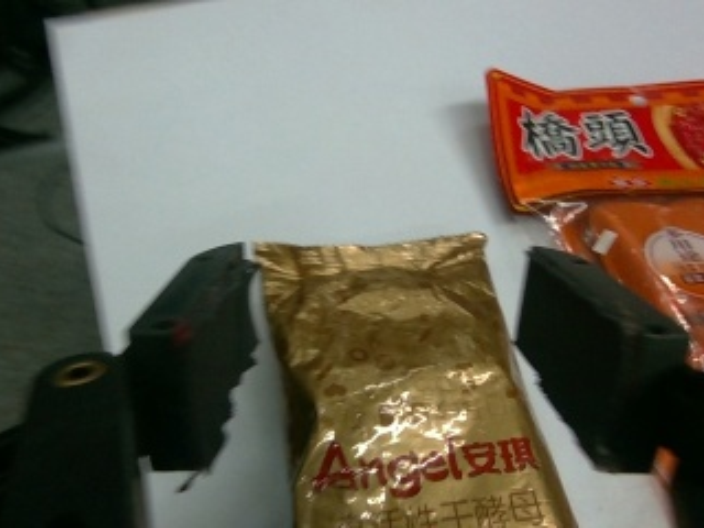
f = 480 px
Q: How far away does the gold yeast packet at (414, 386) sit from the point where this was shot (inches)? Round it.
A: 6 inches.
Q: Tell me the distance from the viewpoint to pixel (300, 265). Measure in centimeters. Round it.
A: 18 centimeters.
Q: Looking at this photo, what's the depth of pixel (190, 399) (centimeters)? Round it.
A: 7 centimeters.
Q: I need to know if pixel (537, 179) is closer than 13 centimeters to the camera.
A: No.
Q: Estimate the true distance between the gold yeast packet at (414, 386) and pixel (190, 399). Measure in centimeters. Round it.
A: 9 centimeters.
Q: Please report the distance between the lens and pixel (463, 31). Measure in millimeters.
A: 322 millimeters.
